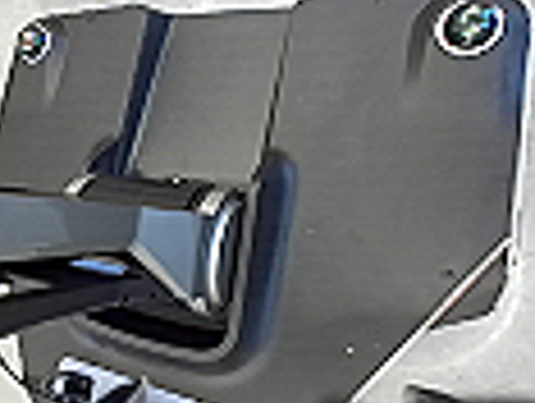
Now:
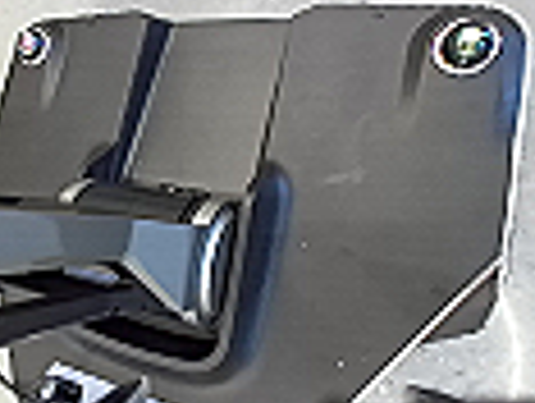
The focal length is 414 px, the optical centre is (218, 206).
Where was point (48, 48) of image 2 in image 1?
[48, 43]
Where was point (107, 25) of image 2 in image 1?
[107, 20]
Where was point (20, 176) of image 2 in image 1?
[24, 173]
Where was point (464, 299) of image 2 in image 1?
[473, 281]
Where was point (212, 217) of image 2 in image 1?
[217, 208]
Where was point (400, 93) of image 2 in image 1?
[404, 77]
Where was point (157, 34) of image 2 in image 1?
[157, 28]
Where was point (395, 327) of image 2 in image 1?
[404, 312]
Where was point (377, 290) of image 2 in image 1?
[385, 275]
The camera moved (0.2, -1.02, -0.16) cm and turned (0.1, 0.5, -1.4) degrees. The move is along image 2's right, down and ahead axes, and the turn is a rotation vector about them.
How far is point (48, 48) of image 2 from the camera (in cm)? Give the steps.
Same point in image 1: (48, 43)
Lens distortion: small
With the camera's turn undone = (48, 43) rotated by (-0.1, -0.5, 1.4) degrees = (48, 39)
Shift in y = 39 − 48 = -9 px, too small to triangulate
Depth ≈ 57.1 cm
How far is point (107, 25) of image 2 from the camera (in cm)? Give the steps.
Same point in image 1: (107, 20)
Lens distortion: small
With the camera's turn undone = (107, 20) rotated by (-0.1, -0.5, 1.4) degrees = (108, 18)
Shift in y = 18 − 25 = -7 px, too small to triangulate
Depth ≈ 55.6 cm
